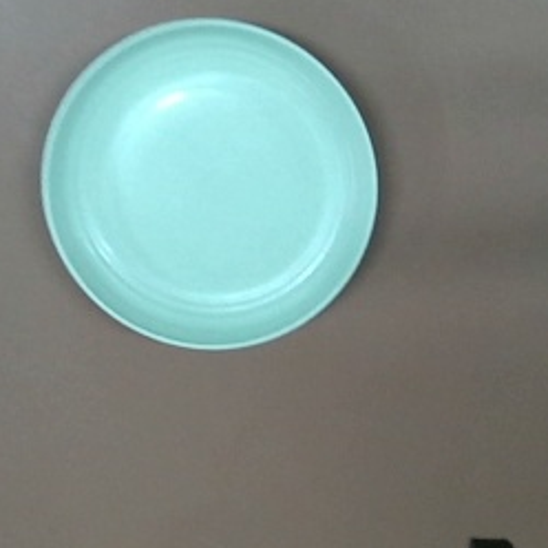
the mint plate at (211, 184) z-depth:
531mm.
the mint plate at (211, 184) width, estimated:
200mm.
